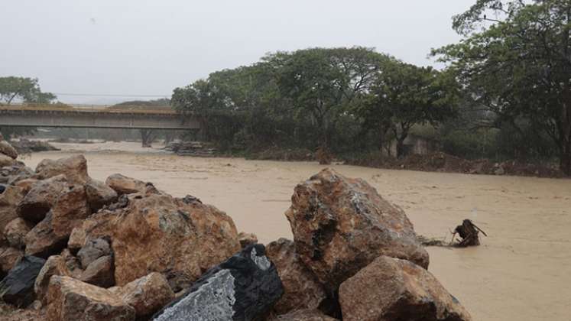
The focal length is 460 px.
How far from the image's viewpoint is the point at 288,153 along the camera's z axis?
29.0 metres

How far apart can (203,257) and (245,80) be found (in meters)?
34.3

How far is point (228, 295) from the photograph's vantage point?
3174mm

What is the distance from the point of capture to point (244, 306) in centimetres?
323

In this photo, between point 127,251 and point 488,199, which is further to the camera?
point 488,199

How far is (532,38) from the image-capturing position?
58.2 ft

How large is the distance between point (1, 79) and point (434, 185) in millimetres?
53205

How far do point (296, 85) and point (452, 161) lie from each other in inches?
425

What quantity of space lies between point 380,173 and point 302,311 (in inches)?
681

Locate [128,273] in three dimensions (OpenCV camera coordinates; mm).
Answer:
(-1347, 976, 3918)

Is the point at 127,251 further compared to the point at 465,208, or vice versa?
the point at 465,208

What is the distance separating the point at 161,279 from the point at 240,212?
19.7ft

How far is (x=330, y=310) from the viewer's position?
11.9 ft

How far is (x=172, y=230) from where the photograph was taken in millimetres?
3896

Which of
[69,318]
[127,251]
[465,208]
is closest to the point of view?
[69,318]

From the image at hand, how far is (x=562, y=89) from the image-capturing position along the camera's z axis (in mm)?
19391

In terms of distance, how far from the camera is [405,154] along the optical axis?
26.6 m

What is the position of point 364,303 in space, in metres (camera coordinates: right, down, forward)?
(0.53, 0.95, 3.04)

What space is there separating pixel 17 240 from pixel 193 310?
12.2 feet

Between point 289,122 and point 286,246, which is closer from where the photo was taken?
point 286,246

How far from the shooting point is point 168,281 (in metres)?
3.71

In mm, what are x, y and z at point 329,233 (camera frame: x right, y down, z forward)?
(347, 582, 3631)

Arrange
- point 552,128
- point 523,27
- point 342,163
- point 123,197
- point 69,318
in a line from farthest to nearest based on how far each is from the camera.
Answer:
point 342,163 → point 552,128 → point 523,27 → point 123,197 → point 69,318
